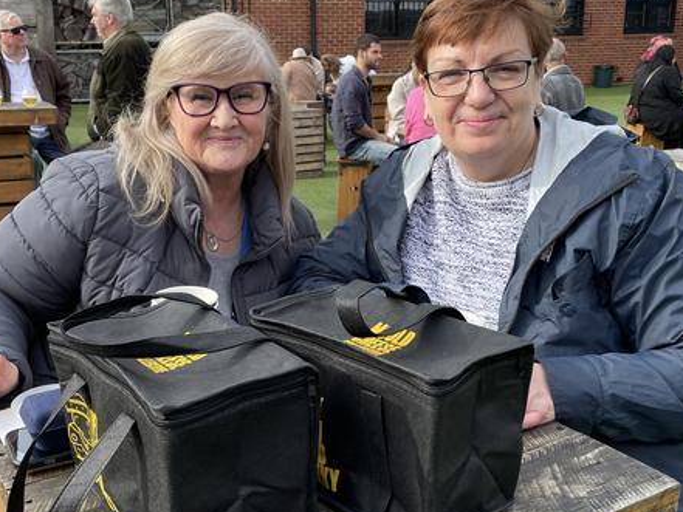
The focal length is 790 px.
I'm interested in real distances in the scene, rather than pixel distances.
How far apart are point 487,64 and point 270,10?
55.0 feet

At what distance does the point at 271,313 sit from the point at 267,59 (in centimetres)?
95

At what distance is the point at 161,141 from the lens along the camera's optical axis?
2.05 metres

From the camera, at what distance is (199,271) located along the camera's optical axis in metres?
2.07

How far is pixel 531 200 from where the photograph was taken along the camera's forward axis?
1784 millimetres

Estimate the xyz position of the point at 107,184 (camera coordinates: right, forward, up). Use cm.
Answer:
(-60, 200, 18)

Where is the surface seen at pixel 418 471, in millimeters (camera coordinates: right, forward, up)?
(103, 1065, -287)

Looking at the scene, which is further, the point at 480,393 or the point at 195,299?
the point at 195,299

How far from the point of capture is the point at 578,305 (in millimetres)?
1676

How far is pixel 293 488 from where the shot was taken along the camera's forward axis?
105cm

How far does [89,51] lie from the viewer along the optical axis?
55.6ft

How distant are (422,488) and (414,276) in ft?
3.30

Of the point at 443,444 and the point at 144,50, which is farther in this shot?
the point at 144,50

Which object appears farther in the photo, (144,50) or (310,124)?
(310,124)

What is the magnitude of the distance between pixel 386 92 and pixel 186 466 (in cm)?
1016

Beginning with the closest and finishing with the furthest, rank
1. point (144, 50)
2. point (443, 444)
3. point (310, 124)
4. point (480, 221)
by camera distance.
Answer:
point (443, 444), point (480, 221), point (144, 50), point (310, 124)

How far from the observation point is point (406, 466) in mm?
1079

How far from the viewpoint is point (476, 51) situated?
178cm

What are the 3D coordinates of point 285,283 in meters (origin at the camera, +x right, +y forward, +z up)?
(-0.16, 2.22, -0.08)

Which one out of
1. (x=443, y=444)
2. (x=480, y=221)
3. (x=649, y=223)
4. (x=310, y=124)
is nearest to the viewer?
(x=443, y=444)

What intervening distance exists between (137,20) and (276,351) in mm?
17705

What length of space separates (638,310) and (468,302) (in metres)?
0.39

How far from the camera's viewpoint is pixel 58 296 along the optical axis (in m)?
1.99
